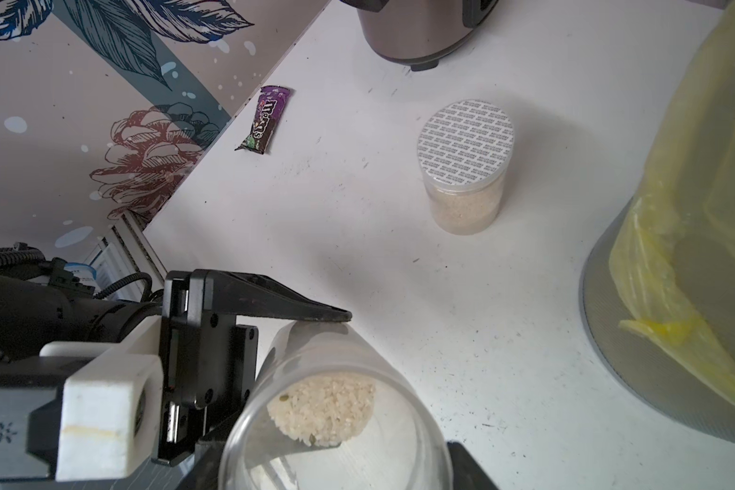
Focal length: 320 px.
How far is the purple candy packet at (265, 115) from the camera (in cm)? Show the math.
Physical span ≈ 11.9 cm
Opposite edges: (251, 150), (278, 86)
Apparent span = √((278 − 251)² + (150 − 86)²) = 69 px
Depth = focal length × physical span / apparent span = 320 × 11.9 / 69 = 55.2 cm
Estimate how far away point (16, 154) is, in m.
0.48
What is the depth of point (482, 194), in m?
0.31
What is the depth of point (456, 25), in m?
0.40
